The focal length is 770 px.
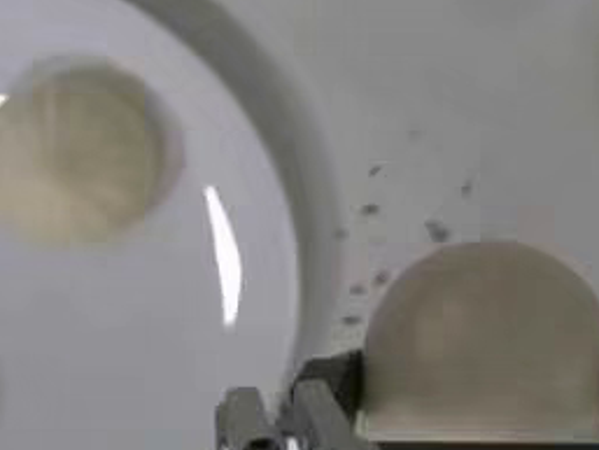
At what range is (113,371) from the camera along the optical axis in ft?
1.43

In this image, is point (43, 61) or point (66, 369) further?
point (66, 369)

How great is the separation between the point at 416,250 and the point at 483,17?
136mm

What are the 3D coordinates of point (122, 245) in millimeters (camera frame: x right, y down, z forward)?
(-88, 10, 421)

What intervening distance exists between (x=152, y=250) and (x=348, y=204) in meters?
0.10

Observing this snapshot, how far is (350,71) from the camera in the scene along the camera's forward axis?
1.342 feet

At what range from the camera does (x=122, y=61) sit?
38.6 cm

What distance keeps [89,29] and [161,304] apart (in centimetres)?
14.4

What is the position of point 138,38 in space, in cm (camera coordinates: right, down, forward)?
(-7.4, -8.8, 37.8)

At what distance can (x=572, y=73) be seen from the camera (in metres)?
0.41

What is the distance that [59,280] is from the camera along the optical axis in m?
0.42

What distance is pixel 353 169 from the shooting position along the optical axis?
42.1cm

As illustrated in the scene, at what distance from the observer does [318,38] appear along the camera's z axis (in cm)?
40.5

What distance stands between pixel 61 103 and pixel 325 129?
129 mm

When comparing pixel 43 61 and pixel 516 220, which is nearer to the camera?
pixel 43 61

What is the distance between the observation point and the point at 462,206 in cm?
42.9

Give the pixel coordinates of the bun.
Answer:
[485,341]
